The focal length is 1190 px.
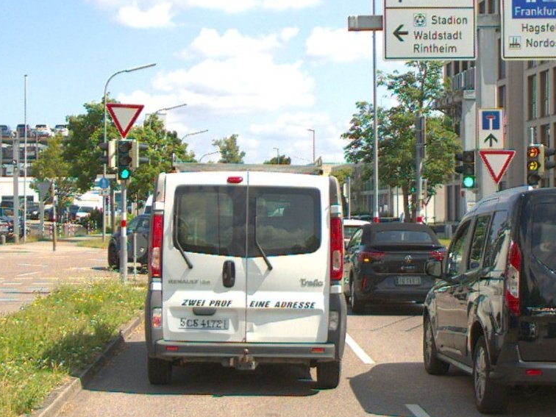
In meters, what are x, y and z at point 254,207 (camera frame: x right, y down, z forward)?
(-0.21, -0.01, 10.57)

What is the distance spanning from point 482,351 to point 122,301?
1021cm

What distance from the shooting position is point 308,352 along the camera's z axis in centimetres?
1041

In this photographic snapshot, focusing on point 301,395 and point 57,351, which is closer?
point 301,395

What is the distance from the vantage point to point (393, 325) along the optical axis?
18.0 meters

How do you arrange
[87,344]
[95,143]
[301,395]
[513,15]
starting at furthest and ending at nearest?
[95,143] → [513,15] → [87,344] → [301,395]

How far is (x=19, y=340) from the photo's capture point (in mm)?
12165

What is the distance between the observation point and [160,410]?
9.80 metres

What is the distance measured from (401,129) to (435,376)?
5728 cm

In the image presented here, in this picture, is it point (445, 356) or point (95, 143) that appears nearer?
point (445, 356)

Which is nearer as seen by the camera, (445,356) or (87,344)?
(445,356)

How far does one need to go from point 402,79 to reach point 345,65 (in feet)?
150

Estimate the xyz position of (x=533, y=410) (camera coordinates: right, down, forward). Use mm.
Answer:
(2130, 1602, 9916)

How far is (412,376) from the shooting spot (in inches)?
482

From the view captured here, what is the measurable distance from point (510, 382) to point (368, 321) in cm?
959

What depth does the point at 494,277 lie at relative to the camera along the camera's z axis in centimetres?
989

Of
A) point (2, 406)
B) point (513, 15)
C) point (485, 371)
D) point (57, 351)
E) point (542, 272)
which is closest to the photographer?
point (2, 406)

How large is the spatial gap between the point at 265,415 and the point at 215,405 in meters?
0.58

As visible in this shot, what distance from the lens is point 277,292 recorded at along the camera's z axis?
1050cm

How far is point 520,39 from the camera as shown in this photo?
2672cm

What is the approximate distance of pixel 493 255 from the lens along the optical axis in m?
10.0

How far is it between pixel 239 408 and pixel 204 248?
4.70ft

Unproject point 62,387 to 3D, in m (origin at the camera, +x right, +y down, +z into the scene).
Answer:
(-1.85, 1.46, 10.20)
